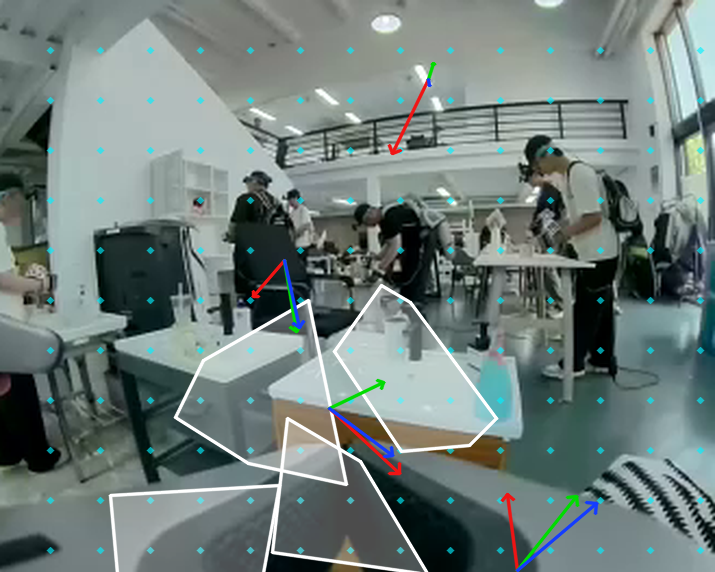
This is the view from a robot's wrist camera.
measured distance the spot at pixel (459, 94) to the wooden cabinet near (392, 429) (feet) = 22
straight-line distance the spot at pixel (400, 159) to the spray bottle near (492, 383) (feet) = 21
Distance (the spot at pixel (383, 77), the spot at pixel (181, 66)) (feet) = 13
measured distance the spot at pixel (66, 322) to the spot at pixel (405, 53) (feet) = 22
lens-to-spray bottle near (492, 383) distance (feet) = 2
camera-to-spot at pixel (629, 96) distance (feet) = 15
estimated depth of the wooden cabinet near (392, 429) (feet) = 2
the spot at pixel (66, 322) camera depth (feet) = 5
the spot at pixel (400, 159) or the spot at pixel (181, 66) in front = spot at pixel (181, 66)
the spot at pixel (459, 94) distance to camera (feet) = 19
